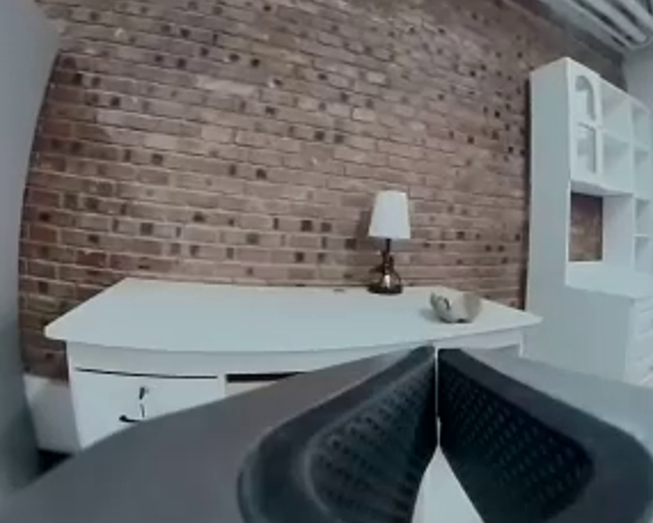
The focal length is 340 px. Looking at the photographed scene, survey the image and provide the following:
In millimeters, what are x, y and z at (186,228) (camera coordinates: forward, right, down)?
(1199, -476, -100)

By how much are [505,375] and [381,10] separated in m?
1.617

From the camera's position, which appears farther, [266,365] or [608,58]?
[608,58]

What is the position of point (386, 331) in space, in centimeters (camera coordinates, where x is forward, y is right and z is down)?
(84.0, 13.8, 17.1)

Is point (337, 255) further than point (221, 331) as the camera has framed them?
Yes

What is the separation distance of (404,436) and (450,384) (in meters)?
0.021

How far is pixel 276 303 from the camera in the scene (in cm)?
105.5

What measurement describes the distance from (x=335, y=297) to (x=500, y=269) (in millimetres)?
904

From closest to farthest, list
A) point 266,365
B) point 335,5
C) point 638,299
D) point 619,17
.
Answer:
point 266,365
point 638,299
point 335,5
point 619,17

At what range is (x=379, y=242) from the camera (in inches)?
54.72

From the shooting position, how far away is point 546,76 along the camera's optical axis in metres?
1.328

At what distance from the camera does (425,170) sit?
1.402m

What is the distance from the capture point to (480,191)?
1492mm

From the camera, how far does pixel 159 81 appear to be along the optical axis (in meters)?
1.098

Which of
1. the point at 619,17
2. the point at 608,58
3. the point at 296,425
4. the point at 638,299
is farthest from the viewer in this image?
the point at 608,58

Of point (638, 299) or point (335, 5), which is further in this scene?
point (335, 5)

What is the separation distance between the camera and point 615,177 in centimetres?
139.3

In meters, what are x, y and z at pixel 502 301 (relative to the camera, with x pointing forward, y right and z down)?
(1.601, 0.862, 0.231)

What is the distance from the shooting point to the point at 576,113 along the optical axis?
4.065 ft

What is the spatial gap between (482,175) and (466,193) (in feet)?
0.456

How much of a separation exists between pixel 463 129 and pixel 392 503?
5.294ft

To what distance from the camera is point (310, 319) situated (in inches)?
35.96

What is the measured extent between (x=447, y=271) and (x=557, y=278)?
52.2 centimetres
